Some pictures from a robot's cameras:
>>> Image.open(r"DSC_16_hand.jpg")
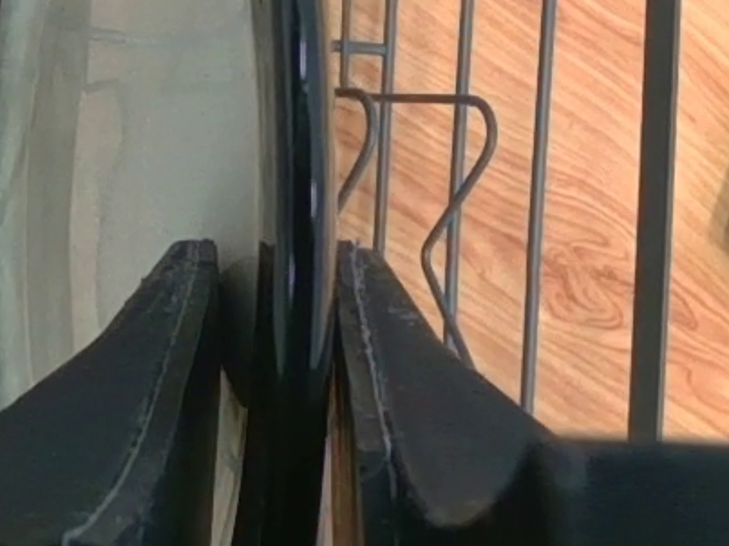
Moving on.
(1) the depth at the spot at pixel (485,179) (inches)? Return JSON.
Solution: {"estimate_in": 15.5}
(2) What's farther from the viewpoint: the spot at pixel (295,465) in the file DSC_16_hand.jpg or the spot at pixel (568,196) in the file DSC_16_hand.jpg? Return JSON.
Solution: {"estimate": "spot at pixel (568,196) in the file DSC_16_hand.jpg"}
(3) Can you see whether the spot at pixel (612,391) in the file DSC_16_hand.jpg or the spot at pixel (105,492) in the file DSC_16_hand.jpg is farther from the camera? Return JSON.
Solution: {"estimate": "spot at pixel (612,391) in the file DSC_16_hand.jpg"}
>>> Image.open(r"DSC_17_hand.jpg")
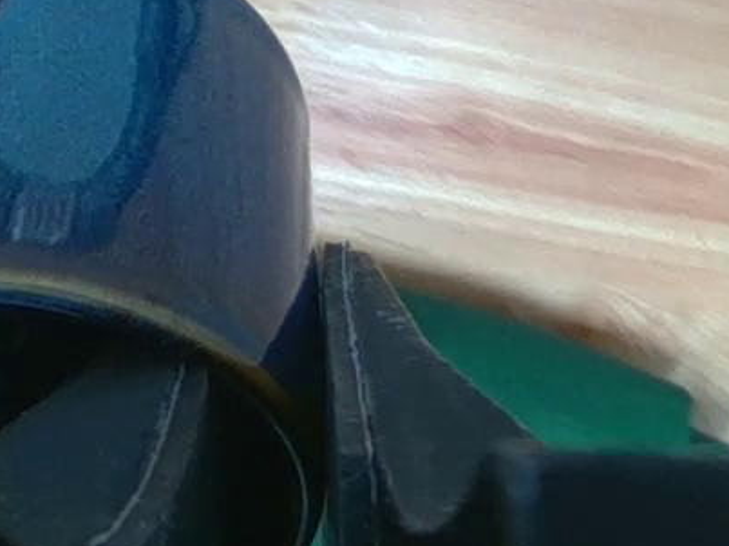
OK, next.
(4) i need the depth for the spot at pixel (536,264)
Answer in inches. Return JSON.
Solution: {"estimate_in": 12.8}
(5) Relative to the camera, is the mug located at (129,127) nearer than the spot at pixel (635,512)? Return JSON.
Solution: {"estimate": false}
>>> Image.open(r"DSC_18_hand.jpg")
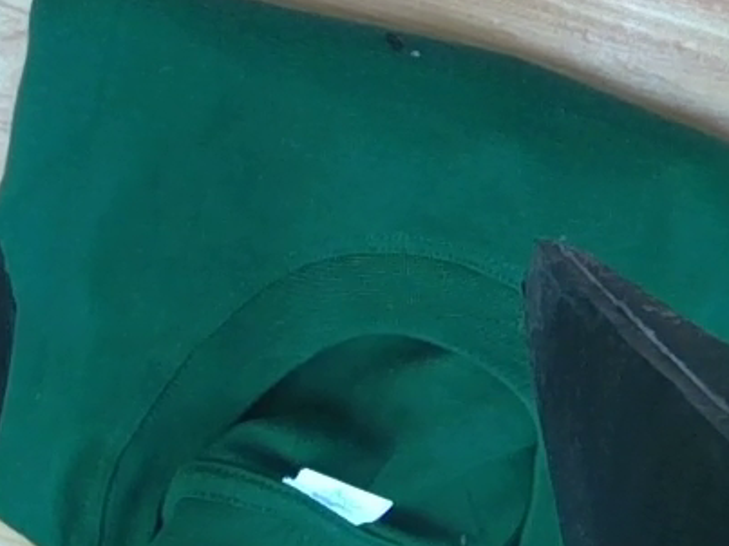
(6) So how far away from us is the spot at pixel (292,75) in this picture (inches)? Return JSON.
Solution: {"estimate_in": 12.2}
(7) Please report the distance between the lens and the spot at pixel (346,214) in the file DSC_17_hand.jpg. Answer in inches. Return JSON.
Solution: {"estimate_in": 12.4}
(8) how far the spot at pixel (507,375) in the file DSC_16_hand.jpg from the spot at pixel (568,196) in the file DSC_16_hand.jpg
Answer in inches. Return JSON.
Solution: {"estimate_in": 2.6}
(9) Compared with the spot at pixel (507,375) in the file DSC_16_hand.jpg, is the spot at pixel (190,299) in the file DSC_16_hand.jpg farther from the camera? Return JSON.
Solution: {"estimate": false}
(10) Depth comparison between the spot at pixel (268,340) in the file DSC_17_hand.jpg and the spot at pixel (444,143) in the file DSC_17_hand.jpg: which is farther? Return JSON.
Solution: {"estimate": "spot at pixel (444,143) in the file DSC_17_hand.jpg"}
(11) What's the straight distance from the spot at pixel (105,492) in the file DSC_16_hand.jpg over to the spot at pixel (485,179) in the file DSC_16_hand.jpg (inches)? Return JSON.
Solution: {"estimate_in": 13.0}
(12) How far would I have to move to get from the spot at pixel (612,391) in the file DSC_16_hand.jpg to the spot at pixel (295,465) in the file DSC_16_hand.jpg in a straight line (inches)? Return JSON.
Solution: {"estimate_in": 13.2}
